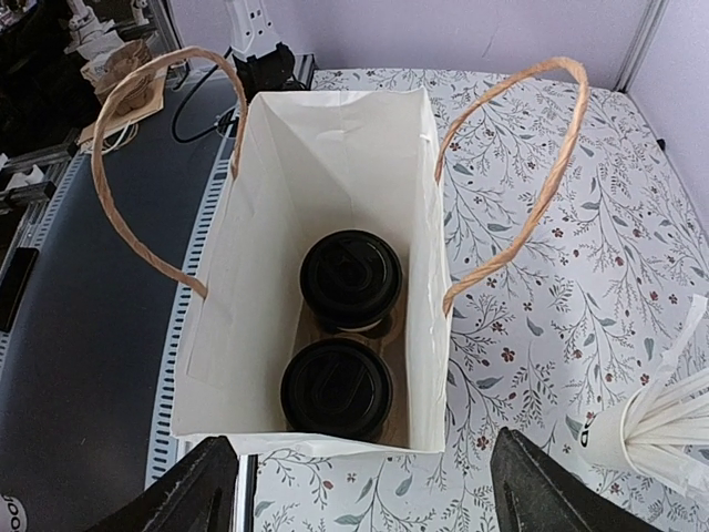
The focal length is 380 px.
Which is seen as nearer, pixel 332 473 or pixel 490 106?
pixel 332 473

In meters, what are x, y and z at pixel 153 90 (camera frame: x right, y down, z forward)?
(-0.447, -0.381, 0.691)

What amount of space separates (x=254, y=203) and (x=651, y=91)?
0.86 meters

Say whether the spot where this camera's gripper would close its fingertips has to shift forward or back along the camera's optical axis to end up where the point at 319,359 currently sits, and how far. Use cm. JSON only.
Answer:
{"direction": "forward", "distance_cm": 19.4}

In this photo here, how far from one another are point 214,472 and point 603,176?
66.3cm

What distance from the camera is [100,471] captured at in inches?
13.51

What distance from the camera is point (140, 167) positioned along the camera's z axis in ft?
1.92

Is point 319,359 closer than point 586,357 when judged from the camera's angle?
Yes

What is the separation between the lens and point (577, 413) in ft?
1.18

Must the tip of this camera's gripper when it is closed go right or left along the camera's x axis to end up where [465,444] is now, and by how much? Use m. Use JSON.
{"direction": "right", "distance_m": 0.114}

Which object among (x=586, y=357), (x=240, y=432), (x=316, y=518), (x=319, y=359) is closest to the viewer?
(x=240, y=432)

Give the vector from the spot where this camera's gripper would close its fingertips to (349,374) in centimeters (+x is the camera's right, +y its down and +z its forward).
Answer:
(-0.6, 3.2, 18.6)

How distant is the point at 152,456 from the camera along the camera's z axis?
357 millimetres

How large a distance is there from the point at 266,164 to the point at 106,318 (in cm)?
37.2

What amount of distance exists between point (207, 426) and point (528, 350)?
36.1 cm

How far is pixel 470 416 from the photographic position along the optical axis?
37.2 cm

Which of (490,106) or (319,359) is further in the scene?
(490,106)

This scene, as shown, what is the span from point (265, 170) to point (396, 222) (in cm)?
12.7

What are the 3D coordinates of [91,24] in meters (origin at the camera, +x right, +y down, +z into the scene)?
(-0.898, -0.807, 0.881)

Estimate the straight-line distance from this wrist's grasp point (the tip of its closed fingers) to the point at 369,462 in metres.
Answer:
0.30

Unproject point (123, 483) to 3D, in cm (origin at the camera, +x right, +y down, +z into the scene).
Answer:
(-27.8, 26.3, 33.8)

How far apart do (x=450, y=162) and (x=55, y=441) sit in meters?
0.70

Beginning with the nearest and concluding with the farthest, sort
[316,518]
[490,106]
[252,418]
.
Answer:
[252,418], [316,518], [490,106]

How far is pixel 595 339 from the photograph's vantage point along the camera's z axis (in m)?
0.40

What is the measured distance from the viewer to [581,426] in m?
0.35

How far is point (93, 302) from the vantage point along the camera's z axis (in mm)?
460

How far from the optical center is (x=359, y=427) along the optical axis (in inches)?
10.24
